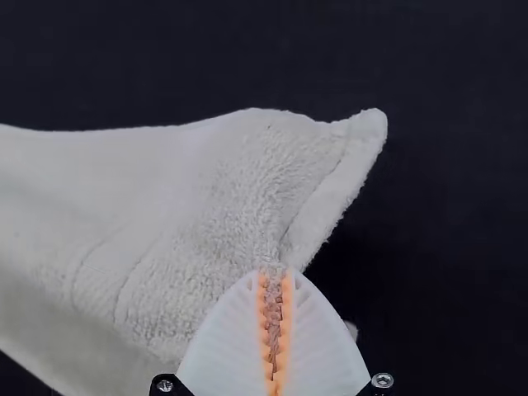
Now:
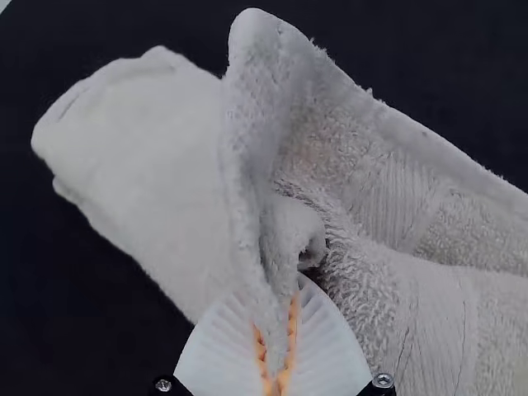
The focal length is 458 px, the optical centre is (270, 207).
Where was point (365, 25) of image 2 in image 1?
[25, 97]
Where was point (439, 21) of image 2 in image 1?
[64, 72]
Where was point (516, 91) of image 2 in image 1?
[100, 95]
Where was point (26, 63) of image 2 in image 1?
out of view
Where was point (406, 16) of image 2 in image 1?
[47, 79]
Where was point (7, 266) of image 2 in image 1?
out of view
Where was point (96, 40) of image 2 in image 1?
out of view
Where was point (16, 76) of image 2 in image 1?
out of view
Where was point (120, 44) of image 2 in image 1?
out of view
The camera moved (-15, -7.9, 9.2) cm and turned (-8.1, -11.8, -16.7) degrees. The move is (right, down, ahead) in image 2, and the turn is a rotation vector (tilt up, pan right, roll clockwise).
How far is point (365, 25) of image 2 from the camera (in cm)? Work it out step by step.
Match in image 1: (25, 97)
Lens distortion: too large to triangulate
Estimated depth ≈ 23.4 cm
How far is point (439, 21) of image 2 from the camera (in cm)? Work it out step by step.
Match in image 1: (64, 72)
Lens distortion: too large to triangulate
Estimated depth ≈ 22.0 cm
